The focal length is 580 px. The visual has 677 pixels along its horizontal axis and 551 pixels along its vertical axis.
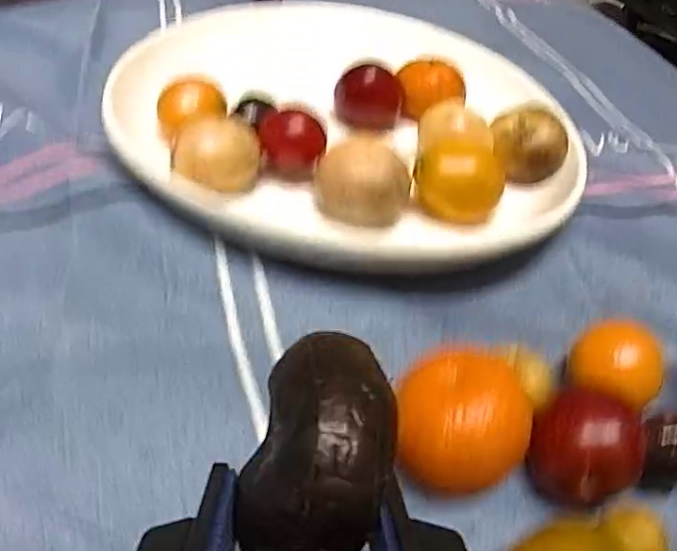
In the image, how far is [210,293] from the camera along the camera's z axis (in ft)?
0.718

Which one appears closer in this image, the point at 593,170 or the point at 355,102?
the point at 355,102

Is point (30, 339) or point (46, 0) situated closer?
point (30, 339)

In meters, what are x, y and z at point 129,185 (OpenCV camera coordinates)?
(-0.092, -0.041, 0.244)

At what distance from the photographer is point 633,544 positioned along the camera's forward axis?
14.9cm

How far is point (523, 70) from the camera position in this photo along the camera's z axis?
42.7 cm

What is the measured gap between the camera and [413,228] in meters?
0.261

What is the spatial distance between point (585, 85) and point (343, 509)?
43.8 cm

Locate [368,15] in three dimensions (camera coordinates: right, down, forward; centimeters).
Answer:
(2.3, -18.4, 38.2)

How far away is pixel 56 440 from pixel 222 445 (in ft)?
0.182

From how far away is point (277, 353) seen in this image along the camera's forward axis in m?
0.206

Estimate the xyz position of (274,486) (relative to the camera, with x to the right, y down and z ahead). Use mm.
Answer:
(-10, 35, 92)

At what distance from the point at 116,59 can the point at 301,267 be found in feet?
0.767

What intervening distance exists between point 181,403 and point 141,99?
176 mm

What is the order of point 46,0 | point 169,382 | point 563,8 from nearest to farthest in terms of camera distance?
point 169,382
point 46,0
point 563,8

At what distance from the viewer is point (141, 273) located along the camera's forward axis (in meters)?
0.222

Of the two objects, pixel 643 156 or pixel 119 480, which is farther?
pixel 643 156

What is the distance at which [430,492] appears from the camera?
175 mm

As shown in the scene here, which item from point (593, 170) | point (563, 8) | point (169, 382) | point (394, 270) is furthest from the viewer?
point (563, 8)

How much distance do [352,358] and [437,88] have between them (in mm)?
248

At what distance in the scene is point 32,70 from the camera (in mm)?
331

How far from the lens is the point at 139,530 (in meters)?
0.151

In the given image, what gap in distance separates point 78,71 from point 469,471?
33.2 cm
